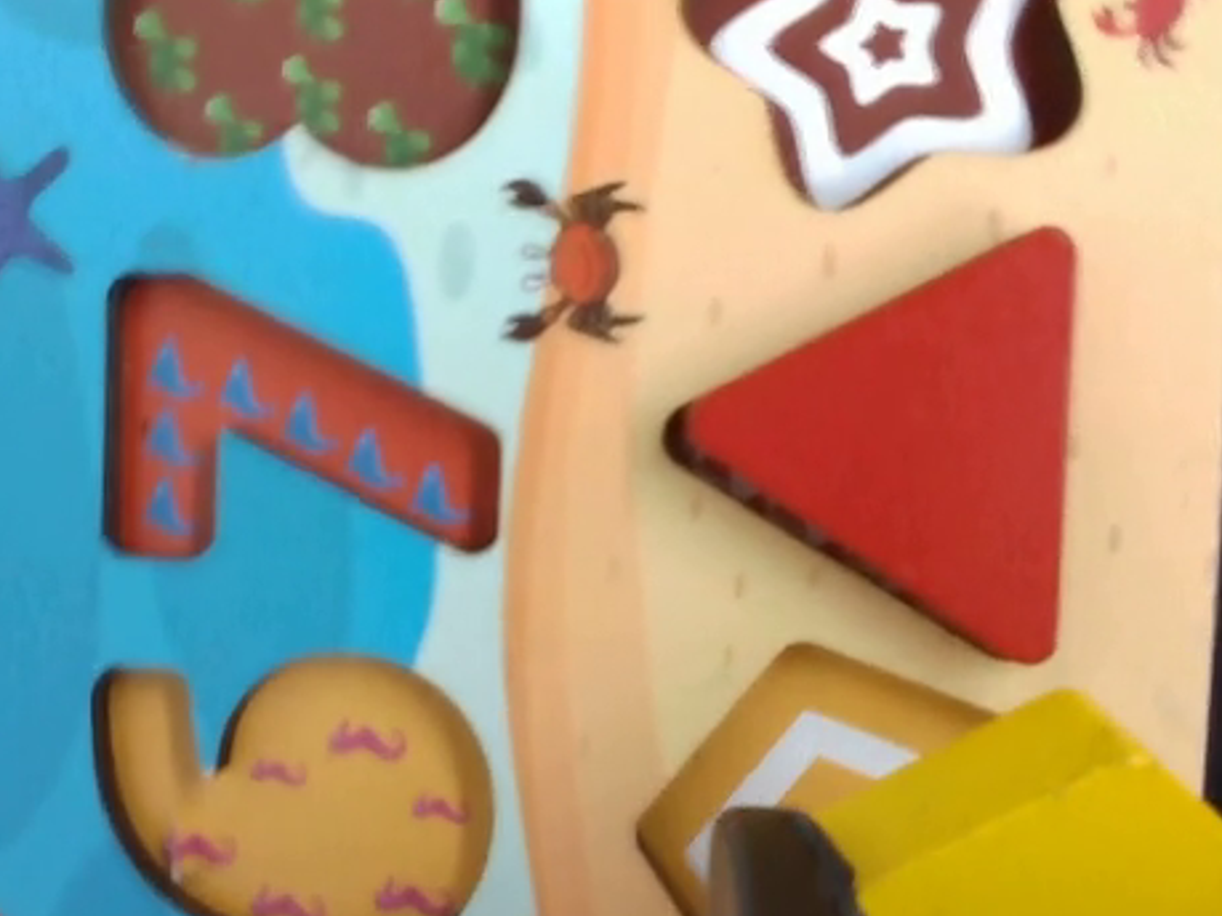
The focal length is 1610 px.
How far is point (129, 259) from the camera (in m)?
0.151
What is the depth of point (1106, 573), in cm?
13.7
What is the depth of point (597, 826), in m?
0.145
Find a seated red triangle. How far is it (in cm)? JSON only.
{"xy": [911, 446], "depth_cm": 13.4}
